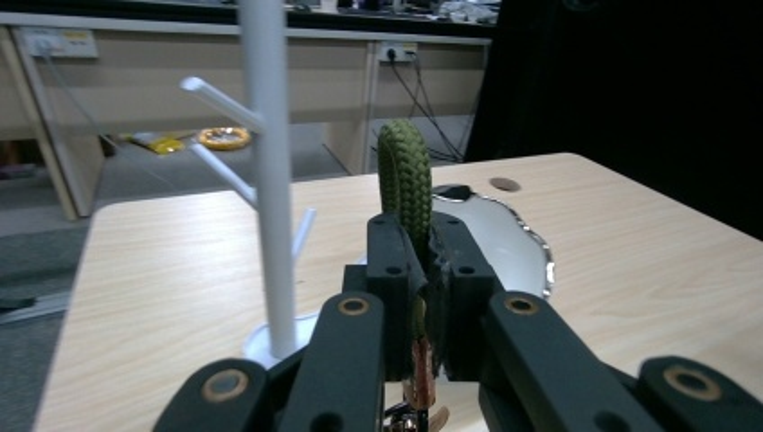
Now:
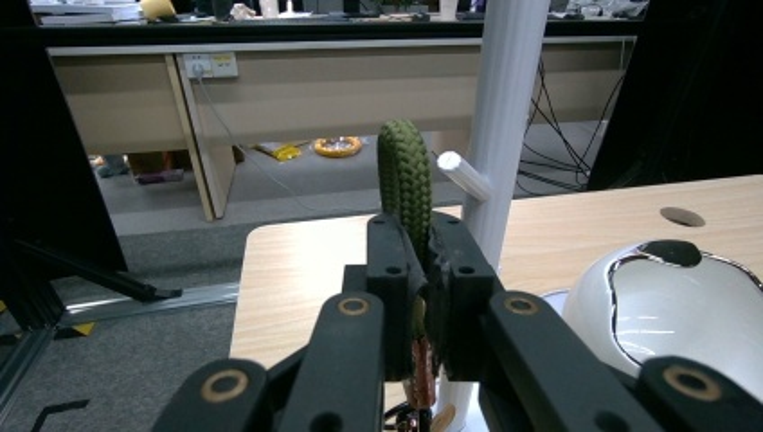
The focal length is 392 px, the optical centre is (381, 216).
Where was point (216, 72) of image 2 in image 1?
[69, 51]
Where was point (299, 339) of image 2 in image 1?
[146, 301]
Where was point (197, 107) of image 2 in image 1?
[46, 89]
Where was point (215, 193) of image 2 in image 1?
[76, 189]
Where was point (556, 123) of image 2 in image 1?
[433, 116]
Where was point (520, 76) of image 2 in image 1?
[269, 29]
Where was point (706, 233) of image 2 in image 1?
[520, 195]
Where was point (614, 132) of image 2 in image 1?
[479, 125]
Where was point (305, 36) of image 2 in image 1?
[172, 17]
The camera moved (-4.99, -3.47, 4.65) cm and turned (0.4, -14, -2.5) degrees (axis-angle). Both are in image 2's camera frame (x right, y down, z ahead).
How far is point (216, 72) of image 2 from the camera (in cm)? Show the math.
Same point in image 1: (69, 51)
Lens distortion: small
Without the rotation = (69, 51) rotated by (-0.4, 14, 2.5) degrees = (209, 67)
Parallax in x = 209 - 216 = -7 px, too small to triangulate
Depth by eye ≈ 136.8 cm
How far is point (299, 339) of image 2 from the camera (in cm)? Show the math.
Same point in image 1: (146, 301)
Lens distortion: small
Without the rotation = (146, 301) rotated by (-0.4, 14, 2.5) degrees = (258, 288)
Parallax in y = 288 - 339 = -51 px
Pixels from centre = 288 - 216 = 72 px
Depth = (focal length × move down - pixels from centre × move ahead) / parallax = (392 × (-3.47) - 72 × 4.65) / (-51) = (-1360.24 - 334.8) / (-51) = -1695.04 / (-51) = 33.2 cm
